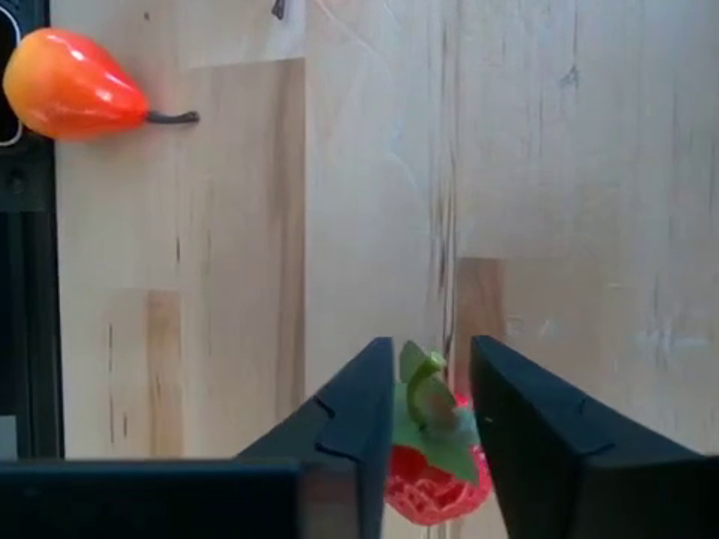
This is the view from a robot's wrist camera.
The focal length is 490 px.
<question>Could you tell me how far apart the spot at pixel <665, 354> and the strawberry at <427, 458> really are (centimeters)? Reply in plain English.</question>
<answer>The distance is about 6.2 cm.</answer>
<question>what depth is the strawberry at <427, 458> at
Use centimeters. Reply in plain English.</question>
<answer>The depth is 10.3 cm.</answer>
<question>From the camera, how far is the spot at pixel <291, 225> (centimeters)? Reply in plain English.</question>
<answer>14.3 cm from the camera.</answer>
